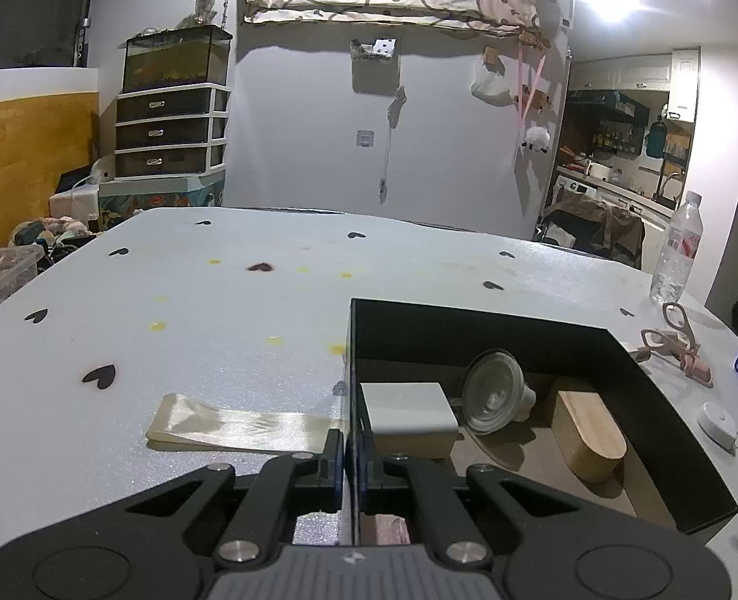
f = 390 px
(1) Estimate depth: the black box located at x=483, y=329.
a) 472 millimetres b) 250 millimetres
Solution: b)
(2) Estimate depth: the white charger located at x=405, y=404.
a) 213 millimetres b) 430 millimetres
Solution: a)
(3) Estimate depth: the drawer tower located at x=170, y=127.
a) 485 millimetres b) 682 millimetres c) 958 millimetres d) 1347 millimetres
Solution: c)
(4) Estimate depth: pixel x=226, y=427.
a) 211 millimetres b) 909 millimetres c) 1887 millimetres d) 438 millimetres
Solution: a)
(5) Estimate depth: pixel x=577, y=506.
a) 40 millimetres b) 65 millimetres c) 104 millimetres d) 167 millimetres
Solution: b)
